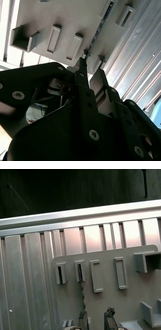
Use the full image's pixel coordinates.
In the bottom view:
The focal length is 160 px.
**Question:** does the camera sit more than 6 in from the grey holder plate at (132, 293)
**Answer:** yes

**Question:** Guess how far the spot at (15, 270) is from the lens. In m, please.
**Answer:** It's about 0.310 m away.

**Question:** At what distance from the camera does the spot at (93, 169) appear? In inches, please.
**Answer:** 46.2 in.

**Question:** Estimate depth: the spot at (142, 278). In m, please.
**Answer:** Its depth is about 0.300 m.

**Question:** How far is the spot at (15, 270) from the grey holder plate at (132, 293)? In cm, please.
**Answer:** Looks like 23.4 cm.

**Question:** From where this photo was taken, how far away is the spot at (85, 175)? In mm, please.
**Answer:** It's 1170 mm away.

